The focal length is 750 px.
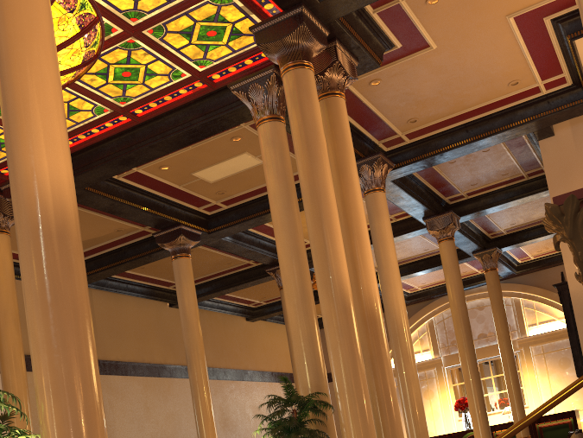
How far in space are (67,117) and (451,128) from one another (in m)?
5.99

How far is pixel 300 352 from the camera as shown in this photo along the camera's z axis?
8.72 meters

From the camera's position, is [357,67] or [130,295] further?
[130,295]

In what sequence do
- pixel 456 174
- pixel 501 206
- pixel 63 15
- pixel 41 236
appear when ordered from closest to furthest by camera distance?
1. pixel 41 236
2. pixel 63 15
3. pixel 456 174
4. pixel 501 206

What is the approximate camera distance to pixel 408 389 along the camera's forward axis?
11486 millimetres

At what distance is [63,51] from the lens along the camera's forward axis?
856 centimetres

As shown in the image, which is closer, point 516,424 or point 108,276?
point 516,424

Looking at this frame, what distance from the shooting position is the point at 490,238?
19.7 meters

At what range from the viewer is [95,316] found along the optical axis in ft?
56.7

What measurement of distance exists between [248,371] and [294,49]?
1502 centimetres

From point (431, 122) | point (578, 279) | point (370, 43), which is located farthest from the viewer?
point (431, 122)

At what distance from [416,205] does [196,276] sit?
6.12 metres

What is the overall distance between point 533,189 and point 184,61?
8.90 meters

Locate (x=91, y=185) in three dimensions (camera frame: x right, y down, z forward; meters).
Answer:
(-3.02, -0.46, 11.95)

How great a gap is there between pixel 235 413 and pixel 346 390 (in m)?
14.2

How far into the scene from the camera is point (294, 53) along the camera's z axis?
862cm

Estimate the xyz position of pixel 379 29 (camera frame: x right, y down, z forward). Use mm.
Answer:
(1054, -2246, 9760)

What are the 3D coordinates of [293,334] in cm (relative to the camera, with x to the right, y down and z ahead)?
(3, 135, 883)

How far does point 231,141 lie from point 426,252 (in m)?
9.45

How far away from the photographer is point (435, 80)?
1124 centimetres

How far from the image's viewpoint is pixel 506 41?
10.5 meters

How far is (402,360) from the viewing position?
11.6 metres
